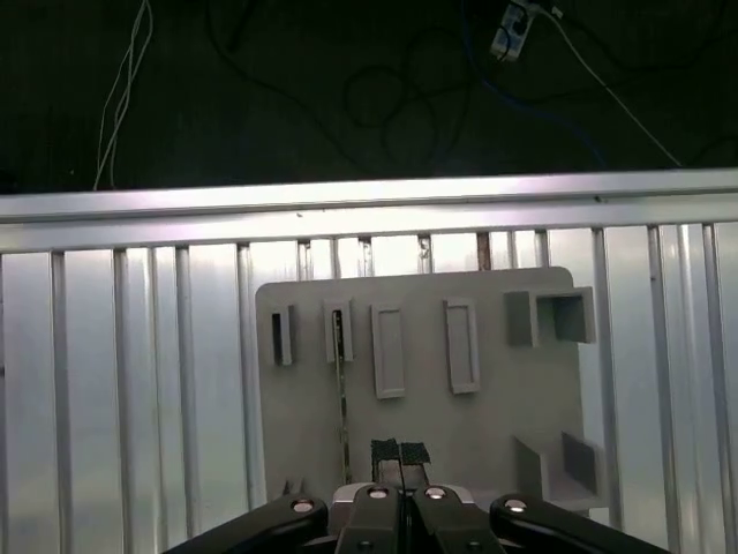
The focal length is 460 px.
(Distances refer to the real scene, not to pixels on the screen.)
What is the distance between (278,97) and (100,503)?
1050 millimetres

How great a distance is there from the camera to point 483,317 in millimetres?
297

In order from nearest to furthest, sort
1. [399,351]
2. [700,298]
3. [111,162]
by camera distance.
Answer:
[399,351], [700,298], [111,162]

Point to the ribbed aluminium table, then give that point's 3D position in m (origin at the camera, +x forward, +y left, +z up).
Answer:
(117, 380), at (0.295, 0.163, -0.063)

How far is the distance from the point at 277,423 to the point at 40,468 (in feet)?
0.51

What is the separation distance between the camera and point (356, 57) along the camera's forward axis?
3.795ft

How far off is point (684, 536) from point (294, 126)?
1.08 metres

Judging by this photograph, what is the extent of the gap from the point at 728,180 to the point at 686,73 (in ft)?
3.82

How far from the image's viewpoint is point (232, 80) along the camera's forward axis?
1142 millimetres

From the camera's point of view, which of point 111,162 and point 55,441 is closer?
point 55,441

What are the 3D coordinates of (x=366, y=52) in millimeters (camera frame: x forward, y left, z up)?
(1158, 3, 589)

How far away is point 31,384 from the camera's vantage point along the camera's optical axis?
0.29 m

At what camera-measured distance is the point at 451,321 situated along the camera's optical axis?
28.8 centimetres

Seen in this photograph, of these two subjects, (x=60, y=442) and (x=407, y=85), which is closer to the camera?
(x=60, y=442)

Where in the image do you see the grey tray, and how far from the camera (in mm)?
(486, 439), 294 mm

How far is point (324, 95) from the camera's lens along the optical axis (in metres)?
1.15

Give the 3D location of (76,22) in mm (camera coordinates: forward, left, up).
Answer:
(1139, 733, 659)

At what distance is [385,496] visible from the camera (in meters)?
0.12

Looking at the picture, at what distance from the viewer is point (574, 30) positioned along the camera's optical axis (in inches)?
46.63
